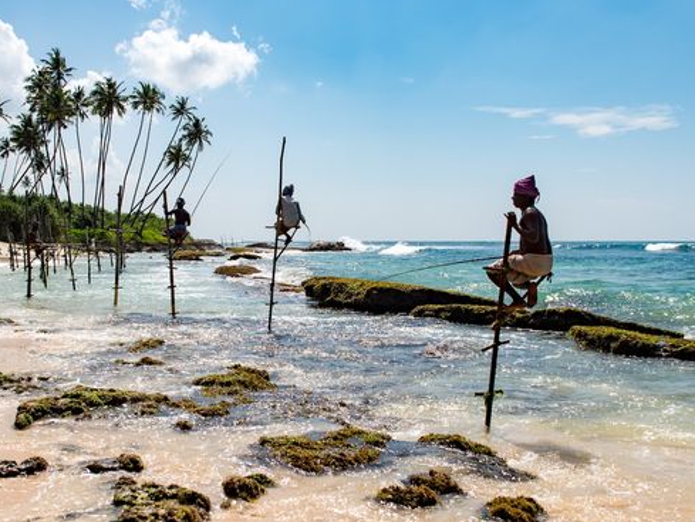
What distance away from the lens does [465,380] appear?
13.6 metres

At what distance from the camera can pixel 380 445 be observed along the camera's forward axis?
340 inches

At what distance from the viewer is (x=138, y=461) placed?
716 cm

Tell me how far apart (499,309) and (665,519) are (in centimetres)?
408

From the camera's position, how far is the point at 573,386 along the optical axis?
13172mm

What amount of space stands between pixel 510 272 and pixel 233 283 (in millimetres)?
31181

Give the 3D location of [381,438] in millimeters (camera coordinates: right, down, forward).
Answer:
(454, 2441, 8835)

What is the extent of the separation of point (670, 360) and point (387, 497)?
1187cm

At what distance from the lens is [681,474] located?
8.02m

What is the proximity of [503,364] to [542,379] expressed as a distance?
1.52m

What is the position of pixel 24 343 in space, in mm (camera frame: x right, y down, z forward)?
(-8138, 2085, 15738)

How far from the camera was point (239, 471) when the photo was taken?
734 centimetres

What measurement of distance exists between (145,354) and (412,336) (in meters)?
8.10

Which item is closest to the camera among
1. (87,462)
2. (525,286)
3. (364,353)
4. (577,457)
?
(87,462)

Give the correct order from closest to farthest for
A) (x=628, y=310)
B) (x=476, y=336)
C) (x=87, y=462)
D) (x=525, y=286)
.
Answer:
(x=87, y=462) → (x=525, y=286) → (x=476, y=336) → (x=628, y=310)

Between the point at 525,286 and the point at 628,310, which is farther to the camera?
the point at 628,310

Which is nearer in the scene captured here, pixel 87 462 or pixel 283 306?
pixel 87 462

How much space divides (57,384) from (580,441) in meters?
8.83

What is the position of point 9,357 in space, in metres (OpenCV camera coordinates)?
(-7.48, 2.14, 13.77)

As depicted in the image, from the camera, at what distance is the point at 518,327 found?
2157 cm

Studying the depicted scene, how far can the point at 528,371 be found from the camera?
48.1 feet

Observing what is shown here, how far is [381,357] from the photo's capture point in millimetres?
15999

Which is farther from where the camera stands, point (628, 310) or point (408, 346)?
point (628, 310)
